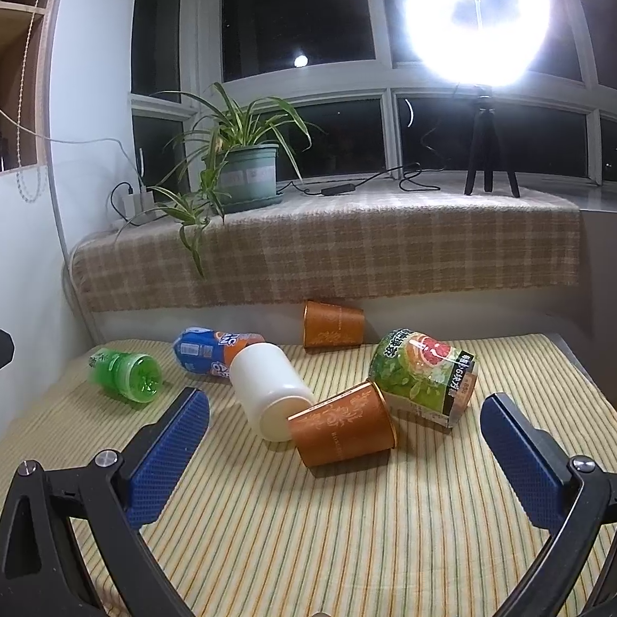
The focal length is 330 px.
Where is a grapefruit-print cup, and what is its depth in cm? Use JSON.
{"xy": [420, 377], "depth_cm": 29.4}
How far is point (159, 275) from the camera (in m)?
0.49
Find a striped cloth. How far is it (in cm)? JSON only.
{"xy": [340, 537], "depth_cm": 20.6}
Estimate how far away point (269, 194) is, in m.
0.59
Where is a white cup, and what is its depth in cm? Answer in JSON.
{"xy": [271, 389], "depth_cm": 29.2}
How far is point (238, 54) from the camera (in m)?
0.98
